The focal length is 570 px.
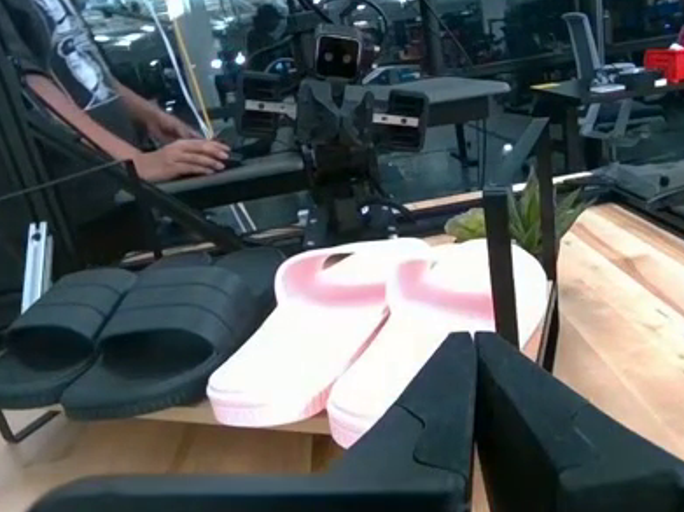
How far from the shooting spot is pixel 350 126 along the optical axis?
22.62 inches

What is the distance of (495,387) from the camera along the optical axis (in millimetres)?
78

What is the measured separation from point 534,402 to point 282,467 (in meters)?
0.334

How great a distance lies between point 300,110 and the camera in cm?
59.0

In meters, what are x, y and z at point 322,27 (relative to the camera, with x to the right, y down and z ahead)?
(-0.017, -0.222, 0.554)

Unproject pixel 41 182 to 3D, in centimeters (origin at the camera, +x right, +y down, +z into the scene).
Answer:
(-35.7, -8.8, 73.4)

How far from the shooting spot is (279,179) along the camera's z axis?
112.4 centimetres

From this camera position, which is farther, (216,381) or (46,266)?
(46,266)

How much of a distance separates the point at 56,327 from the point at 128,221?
46.4 cm

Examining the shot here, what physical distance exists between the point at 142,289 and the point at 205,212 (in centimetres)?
73.2

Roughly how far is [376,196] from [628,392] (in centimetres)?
44.1

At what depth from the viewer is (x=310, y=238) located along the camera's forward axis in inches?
29.53

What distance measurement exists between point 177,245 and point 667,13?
3846 mm

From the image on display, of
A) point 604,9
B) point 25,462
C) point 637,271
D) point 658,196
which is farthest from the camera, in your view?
point 604,9

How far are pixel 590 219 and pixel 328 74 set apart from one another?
1.257 ft

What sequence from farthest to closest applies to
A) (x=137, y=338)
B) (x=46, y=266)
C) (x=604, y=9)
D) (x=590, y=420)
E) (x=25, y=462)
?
1. (x=604, y=9)
2. (x=46, y=266)
3. (x=25, y=462)
4. (x=137, y=338)
5. (x=590, y=420)

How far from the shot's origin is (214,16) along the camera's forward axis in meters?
3.384

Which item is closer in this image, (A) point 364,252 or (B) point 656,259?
(A) point 364,252

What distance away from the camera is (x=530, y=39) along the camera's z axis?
12.121 feet

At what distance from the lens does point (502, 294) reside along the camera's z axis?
0.259m

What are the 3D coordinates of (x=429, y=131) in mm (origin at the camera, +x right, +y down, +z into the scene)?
(108, -151, 677)

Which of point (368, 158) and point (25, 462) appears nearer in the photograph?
point (25, 462)

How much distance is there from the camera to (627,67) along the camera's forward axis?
8.233 ft
